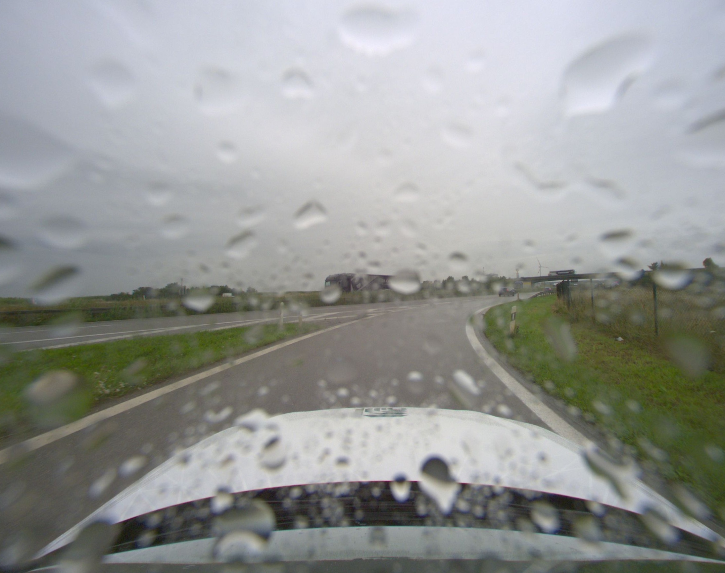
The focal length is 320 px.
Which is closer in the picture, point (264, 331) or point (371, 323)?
point (264, 331)

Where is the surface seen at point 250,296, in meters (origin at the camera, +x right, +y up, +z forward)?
(-9.23, -0.76, 26.95)

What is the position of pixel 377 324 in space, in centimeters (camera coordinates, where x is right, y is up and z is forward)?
(65, -157, 1346)

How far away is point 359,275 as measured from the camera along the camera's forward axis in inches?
1876

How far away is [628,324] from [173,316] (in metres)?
23.0

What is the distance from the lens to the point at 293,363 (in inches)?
258

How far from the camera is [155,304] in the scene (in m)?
21.2

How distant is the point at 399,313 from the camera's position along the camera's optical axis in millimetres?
18602

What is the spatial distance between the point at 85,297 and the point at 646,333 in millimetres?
26275

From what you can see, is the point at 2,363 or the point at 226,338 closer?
the point at 2,363

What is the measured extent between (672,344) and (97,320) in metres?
23.9

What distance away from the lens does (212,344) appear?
9.49 meters

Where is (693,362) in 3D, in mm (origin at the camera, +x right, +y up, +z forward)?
(6095, -1382, 5652)

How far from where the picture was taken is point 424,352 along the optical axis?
748 cm

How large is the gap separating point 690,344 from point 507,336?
4092 millimetres

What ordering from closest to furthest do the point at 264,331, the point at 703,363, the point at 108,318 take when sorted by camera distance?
the point at 703,363, the point at 264,331, the point at 108,318

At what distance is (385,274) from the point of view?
5293 centimetres

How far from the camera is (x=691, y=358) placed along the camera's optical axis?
18.8 feet

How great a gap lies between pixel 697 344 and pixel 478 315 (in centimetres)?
1141

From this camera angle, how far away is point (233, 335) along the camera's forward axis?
10591 mm

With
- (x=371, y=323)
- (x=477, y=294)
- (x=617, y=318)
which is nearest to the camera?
(x=617, y=318)

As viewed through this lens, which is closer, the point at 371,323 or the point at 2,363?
the point at 2,363

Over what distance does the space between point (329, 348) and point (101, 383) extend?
4.47 meters
